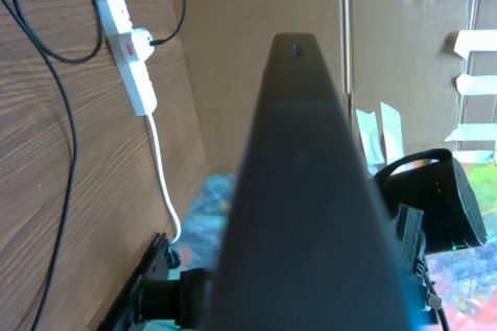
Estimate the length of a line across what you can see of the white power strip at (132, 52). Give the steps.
Real size ≈ 6.8 cm
Opposite edges: (114, 59), (152, 46)
Size in pixels = sqrt((152 - 114)^2 + (59 - 46)^2) = 40 px
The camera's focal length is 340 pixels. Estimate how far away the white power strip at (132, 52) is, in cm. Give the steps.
Depth = focal length * real size / size in pixels = 340 * 6.8 / 40 = 57.8 cm
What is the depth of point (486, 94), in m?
0.908
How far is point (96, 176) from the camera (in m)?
0.510
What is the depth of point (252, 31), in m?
0.880
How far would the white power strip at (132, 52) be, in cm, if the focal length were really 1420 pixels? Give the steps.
Depth = focal length * real size / size in pixels = 1420 * 6.8 / 40 = 241.4 cm
